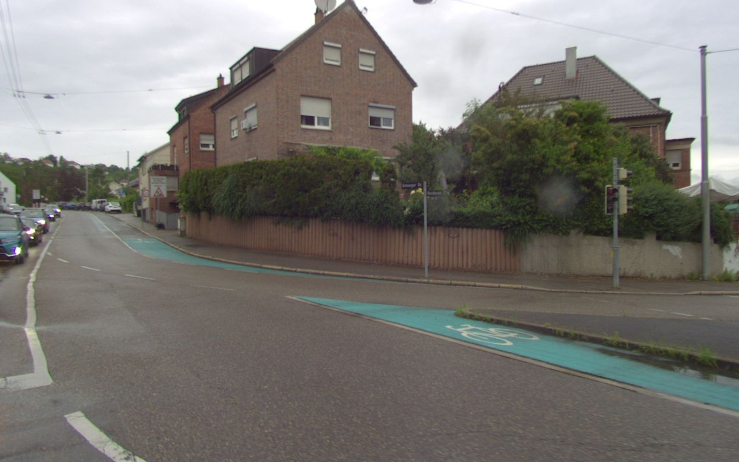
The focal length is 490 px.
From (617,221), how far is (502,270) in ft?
14.7

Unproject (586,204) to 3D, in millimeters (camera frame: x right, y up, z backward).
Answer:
(7843, 946, -18149)

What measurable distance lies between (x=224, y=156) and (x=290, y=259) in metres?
13.3

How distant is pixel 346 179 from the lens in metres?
19.4

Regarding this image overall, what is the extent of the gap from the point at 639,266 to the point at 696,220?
298 centimetres

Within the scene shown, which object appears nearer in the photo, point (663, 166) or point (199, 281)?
point (199, 281)

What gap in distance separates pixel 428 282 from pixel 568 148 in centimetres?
699

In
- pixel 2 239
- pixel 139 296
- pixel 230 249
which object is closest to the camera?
pixel 139 296

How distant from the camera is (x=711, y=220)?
19532 millimetres

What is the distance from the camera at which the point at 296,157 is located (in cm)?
2438

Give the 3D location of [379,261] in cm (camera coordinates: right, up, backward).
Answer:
(39, -116, -1949)

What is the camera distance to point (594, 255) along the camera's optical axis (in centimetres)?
1854

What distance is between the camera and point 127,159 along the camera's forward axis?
252ft

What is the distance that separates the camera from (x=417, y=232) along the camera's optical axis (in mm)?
19064

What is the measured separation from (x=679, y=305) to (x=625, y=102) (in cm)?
2098

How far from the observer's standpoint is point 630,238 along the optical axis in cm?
1889

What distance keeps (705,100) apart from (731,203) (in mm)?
5683

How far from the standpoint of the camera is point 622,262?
18714 millimetres

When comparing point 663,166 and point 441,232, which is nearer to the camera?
point 441,232

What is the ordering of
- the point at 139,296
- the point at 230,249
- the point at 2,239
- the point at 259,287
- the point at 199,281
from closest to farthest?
the point at 139,296 < the point at 259,287 < the point at 199,281 < the point at 2,239 < the point at 230,249

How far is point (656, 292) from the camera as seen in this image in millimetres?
15048

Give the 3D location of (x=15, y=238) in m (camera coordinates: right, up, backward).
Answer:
(-11.48, -0.25, -15.50)

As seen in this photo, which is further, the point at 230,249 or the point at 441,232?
the point at 230,249
